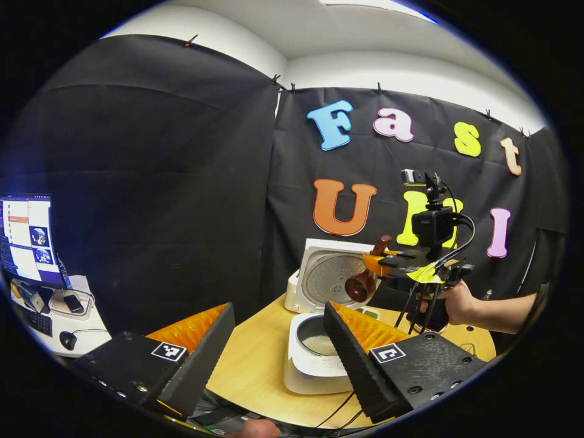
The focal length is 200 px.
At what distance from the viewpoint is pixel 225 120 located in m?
0.749

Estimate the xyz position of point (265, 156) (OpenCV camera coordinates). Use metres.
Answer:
(-0.140, -0.384, 0.986)

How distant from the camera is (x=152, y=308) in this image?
570 mm

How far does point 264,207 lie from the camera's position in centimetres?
105.3

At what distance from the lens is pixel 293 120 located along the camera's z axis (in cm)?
101.1

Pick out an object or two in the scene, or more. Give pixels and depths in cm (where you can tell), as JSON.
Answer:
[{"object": "lit monitor", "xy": [26, 240]}, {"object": "wooden spoon", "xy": [364, 280]}, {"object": "side desk", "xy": [90, 330]}, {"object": "light wooden table", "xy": [257, 365], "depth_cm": 35.7}, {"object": "white rice cooker", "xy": [312, 359], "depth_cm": 29.2}]

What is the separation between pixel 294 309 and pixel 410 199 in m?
0.768

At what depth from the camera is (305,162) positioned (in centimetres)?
100.1

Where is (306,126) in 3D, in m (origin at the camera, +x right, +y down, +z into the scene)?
(0.086, -0.603, 1.003)

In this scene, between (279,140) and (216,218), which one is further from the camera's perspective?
(279,140)

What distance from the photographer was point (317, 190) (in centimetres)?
98.0

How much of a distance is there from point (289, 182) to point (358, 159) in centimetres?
38.5

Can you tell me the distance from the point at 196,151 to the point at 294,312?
2.678 ft

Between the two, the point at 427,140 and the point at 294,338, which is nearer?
the point at 294,338

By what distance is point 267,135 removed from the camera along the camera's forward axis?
975 millimetres

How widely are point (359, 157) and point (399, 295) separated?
0.809 meters

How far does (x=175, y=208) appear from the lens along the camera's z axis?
650mm

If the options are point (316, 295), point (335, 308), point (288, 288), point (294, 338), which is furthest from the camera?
point (288, 288)
